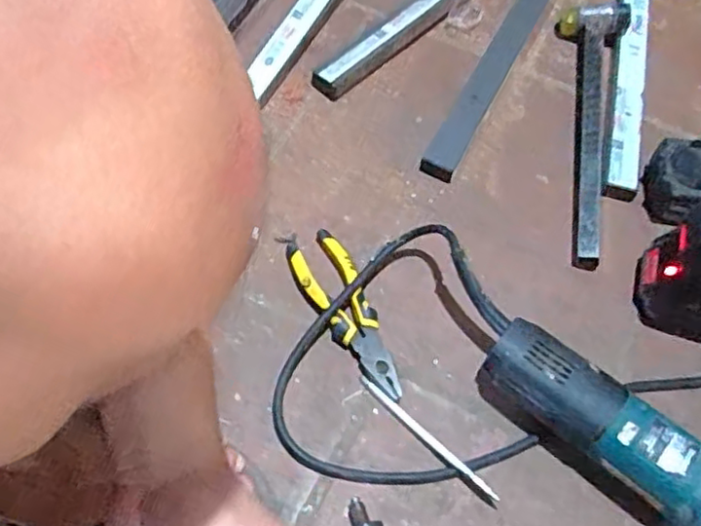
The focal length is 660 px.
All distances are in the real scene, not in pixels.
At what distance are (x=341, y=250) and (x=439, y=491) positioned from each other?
0.762 feet

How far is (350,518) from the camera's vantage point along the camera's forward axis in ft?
1.72

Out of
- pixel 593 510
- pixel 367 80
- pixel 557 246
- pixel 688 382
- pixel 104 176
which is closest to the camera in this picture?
pixel 104 176

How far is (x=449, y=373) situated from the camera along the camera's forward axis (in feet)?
1.95

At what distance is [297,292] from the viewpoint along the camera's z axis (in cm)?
61.7

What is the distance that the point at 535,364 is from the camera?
540 mm

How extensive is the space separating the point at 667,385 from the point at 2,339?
59.4cm

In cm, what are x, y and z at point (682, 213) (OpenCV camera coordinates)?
(33.2, -4.9, 65.7)

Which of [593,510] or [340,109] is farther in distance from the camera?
[340,109]

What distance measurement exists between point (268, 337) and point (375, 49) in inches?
14.23

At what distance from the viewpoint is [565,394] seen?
0.53 meters

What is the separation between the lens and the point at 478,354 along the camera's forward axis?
59.9 centimetres

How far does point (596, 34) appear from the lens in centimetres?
76.8

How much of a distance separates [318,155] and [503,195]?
0.20m

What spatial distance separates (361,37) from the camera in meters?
0.76

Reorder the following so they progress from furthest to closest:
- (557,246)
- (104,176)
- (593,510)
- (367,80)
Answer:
(367,80) > (557,246) > (593,510) > (104,176)

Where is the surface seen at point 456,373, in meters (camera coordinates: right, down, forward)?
(0.096, 0.100, 0.595)

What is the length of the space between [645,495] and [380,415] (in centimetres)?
21.7

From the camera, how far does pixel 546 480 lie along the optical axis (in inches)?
21.75

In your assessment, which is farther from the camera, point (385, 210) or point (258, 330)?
point (385, 210)

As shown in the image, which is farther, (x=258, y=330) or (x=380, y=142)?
(x=380, y=142)

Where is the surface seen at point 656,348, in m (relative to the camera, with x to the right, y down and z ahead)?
(0.286, 0.080, 0.614)

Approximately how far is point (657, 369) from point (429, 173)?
289mm
